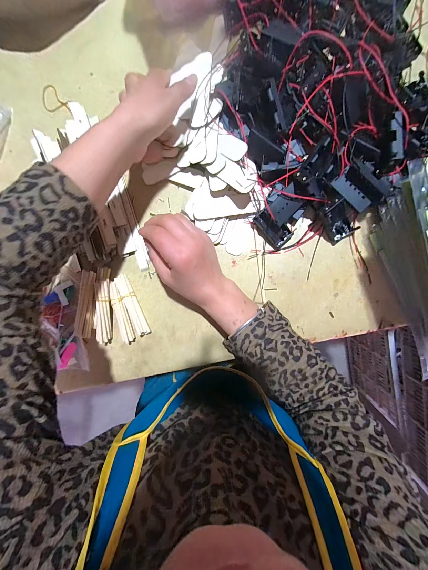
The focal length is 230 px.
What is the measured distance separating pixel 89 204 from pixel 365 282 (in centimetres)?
38.0

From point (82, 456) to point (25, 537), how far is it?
70mm

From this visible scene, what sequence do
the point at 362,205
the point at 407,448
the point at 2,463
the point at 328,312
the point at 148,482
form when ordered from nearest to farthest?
the point at 2,463 → the point at 148,482 → the point at 362,205 → the point at 328,312 → the point at 407,448

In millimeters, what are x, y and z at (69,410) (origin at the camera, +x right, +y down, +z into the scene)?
(-699, 606, 1088)

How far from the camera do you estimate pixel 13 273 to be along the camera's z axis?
0.20 meters

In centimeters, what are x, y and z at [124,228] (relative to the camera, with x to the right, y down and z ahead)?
(-14.3, -9.1, 36.0)

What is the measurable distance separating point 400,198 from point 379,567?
1.155 ft

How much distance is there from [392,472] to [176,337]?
0.29m

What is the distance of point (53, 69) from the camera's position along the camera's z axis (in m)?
0.37

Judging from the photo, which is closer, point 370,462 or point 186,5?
point 370,462

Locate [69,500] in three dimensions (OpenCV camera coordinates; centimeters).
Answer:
(-10.3, 15.4, 16.1)

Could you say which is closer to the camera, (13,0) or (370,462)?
(370,462)

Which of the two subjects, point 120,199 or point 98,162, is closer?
point 98,162

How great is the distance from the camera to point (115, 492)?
0.18m

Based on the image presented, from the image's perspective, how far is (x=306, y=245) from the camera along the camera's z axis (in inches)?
13.48

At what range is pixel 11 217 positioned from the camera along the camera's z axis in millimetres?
197

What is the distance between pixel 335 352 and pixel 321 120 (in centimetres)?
105.2

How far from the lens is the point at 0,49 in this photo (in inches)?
15.02

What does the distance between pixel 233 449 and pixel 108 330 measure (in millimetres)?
260

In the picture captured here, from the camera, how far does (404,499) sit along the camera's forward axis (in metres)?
0.19

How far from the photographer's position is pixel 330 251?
1.109 feet

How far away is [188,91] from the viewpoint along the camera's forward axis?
292mm

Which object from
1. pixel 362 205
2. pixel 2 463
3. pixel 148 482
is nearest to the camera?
pixel 2 463
